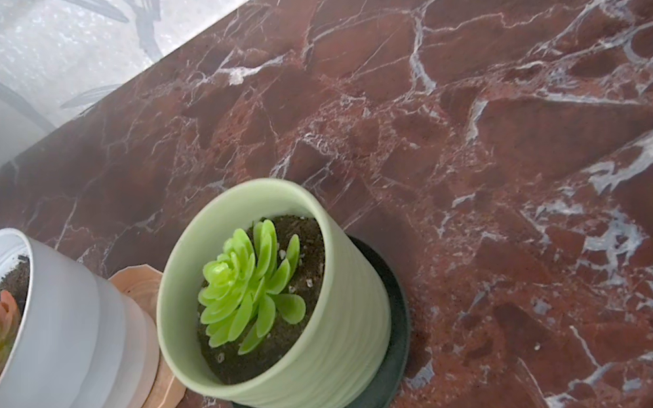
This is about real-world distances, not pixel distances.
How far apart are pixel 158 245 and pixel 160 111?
0.162m

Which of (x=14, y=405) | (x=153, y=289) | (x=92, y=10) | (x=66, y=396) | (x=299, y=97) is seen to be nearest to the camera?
(x=14, y=405)

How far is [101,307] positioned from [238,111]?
0.701ft

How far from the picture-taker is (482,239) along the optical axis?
0.873ft

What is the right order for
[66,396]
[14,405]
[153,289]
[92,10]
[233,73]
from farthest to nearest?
[92,10] > [233,73] > [153,289] > [66,396] > [14,405]

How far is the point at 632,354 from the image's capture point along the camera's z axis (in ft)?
0.699

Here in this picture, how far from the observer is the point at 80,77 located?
1.869ft

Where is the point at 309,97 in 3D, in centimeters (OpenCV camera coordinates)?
(-1.6, -8.5, 38.4)

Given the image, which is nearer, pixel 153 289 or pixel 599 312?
pixel 599 312

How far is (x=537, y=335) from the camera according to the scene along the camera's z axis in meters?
0.232

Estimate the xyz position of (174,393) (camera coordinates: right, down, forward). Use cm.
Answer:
(-10.9, 12.5, 30.2)

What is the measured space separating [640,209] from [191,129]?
36.8 centimetres

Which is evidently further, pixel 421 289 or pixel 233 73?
pixel 233 73

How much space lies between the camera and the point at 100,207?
457mm

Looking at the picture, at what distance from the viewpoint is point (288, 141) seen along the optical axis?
1.225 feet

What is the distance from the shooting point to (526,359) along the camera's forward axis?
9.04 inches

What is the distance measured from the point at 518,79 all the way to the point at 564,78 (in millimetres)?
26

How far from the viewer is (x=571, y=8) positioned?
309mm

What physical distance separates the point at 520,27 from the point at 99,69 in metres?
0.499

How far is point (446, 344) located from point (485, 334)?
0.021 m

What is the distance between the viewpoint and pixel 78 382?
250 millimetres

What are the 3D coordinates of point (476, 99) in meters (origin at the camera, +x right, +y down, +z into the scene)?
(0.100, -0.065, 0.310)

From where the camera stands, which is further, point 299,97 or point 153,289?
point 299,97
